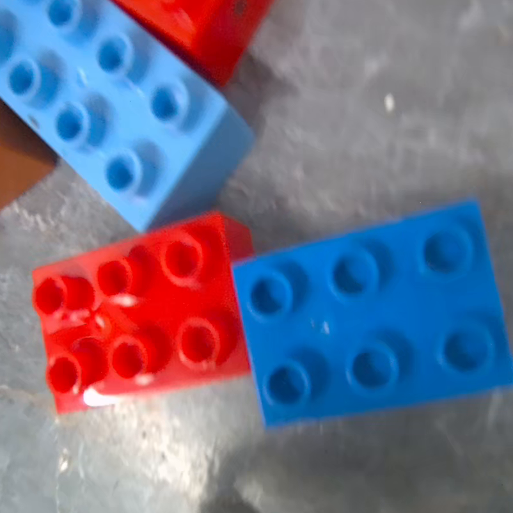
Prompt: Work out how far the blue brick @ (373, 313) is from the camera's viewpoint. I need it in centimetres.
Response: roughly 8.2 cm

